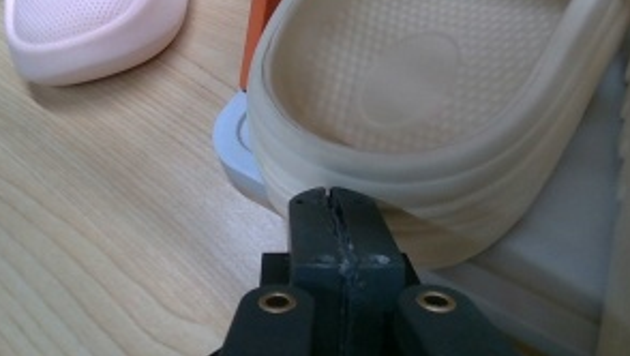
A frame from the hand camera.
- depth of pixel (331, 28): 5.4 inches.
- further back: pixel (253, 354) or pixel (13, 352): Pixel (13, 352).
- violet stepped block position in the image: No violet stepped block in this image.
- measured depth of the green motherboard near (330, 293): Not found.
